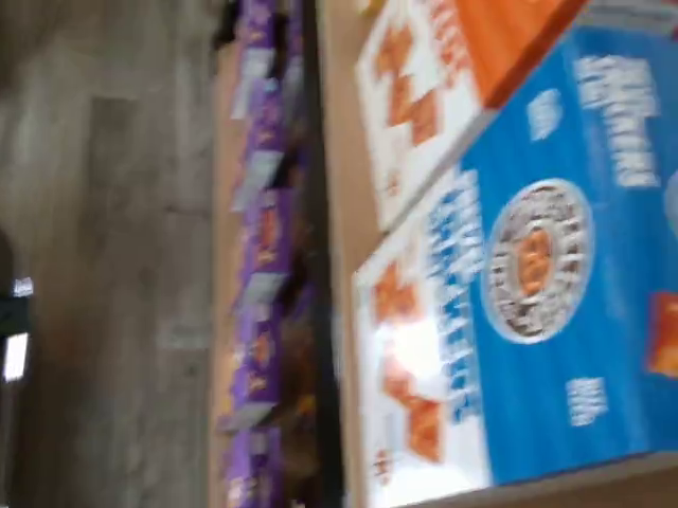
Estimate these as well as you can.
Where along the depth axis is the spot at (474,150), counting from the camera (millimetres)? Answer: 276 millimetres, roughly.
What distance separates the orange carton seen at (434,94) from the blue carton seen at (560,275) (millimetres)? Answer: Roughly 183 millimetres in a straight line.
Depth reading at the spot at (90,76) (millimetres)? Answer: It's about 1274 millimetres away.
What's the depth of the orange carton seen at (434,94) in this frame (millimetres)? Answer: Its depth is about 362 millimetres.
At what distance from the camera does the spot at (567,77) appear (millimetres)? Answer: About 223 millimetres from the camera.
